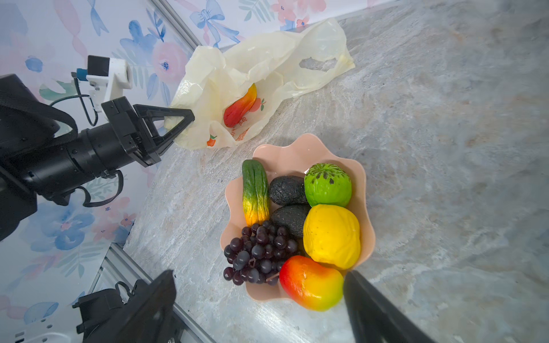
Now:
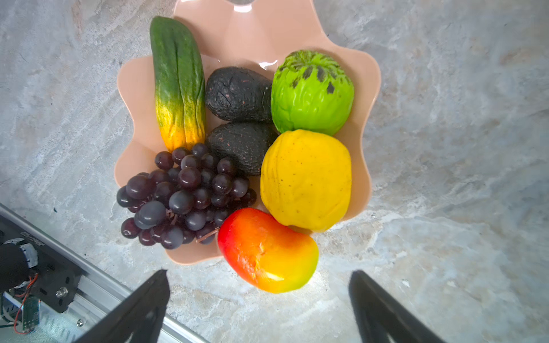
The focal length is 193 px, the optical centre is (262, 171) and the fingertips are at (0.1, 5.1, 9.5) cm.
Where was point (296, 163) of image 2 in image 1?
[319, 223]
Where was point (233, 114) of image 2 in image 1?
[284, 201]
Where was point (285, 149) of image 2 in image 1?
[312, 215]
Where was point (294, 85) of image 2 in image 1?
[313, 182]
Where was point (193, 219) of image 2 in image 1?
[264, 264]
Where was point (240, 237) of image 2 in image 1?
[291, 270]
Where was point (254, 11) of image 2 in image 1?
[292, 148]
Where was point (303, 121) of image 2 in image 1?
[321, 200]
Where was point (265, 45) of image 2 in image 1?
[300, 162]
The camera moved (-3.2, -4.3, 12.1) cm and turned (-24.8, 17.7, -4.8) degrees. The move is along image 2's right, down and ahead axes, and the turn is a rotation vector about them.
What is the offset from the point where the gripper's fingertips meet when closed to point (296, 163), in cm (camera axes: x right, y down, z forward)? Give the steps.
Same point in image 1: (319, 223)
Lens distortion: small
Without the rotation = (319, 223) rotated by (24.8, -17.7, 4.8) degrees = (256, 139)
Parallax in x = 256 − 296 = -40 px
Pixels from centre = 256 − 262 = -6 px
Depth = (focal length × move right − pixels from centre × move ahead) / parallax = (193 × (-3.2) − (-6) × 12.1) / (-40) = (-617.6 − (-72.6)) / (-40) = -545 / (-40) = 13.6 cm
Right of the camera = (x − centre x) × depth / focal length = (296 − 262) × 13.6 / 193 = 2.4 cm
Down from the camera = (y − centre y) × depth / focal length = (163 − 171) × 13.6 / 193 = -0.6 cm
Offset = (right, down, depth) − fingertips = (2.4, -0.6, 13.6) − (0.1, 5.1, 9.5) = (2.3, -5.7, 4.1) cm
Is that point where the fingertips would close? no
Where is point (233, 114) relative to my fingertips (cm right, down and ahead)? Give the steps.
Same point in image 1: (284, 201)
Lens distortion: small
Without the rotation = (284, 201) rotated by (24.8, -17.7, 4.8) degrees = (224, 114)
Parallax in x = 224 − 233 = -9 px, too small to triangulate
Depth ≈ 19.0 cm
Right of the camera ≈ -2.9 cm
Down from the camera ≈ -5.3 cm
Offset = (right, down, depth) − fingertips = (-2.9, -5.3, 19.0) − (0.1, 5.1, 9.5) = (-3.0, -10.4, 9.5) cm
Is that point where the fingertips would close? no
